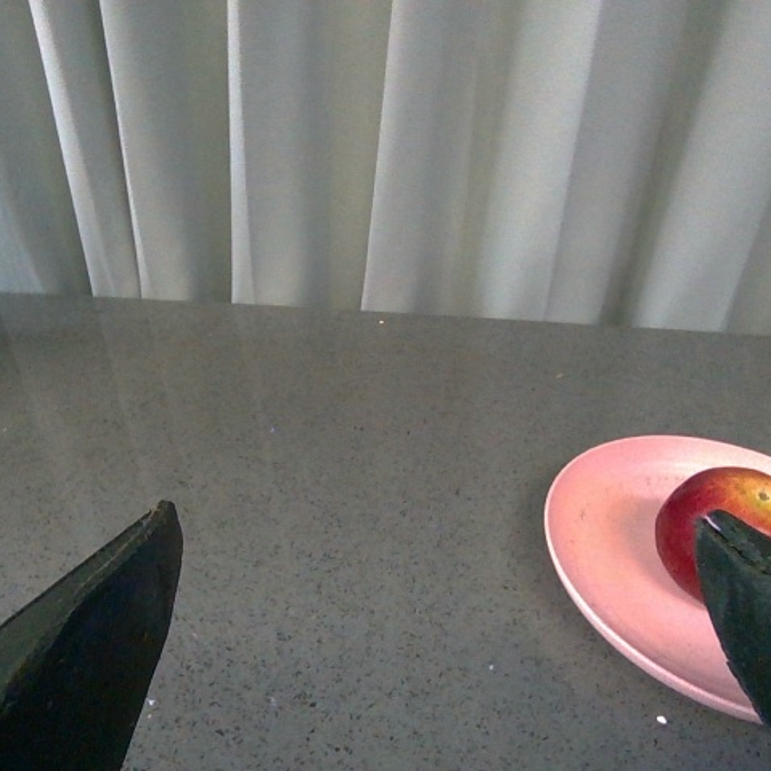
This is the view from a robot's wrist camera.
Question: Tell me whether the apple near (747, 493) sits left of the fingers. Yes or no?
Answer: no

Question: teleop check: sideways distance from claw to the plate near (604, 498)?
Answer: 15.7 centimetres to the right or so.

Question: Tell me the distance from the viewpoint to the plate near (604, 498).
Answer: It's 45.6 centimetres away.

Question: How much does the wrist need to advance for the fingertips to be even with the apple near (747, 493)?
Answer: Around 20.4 centimetres to go.

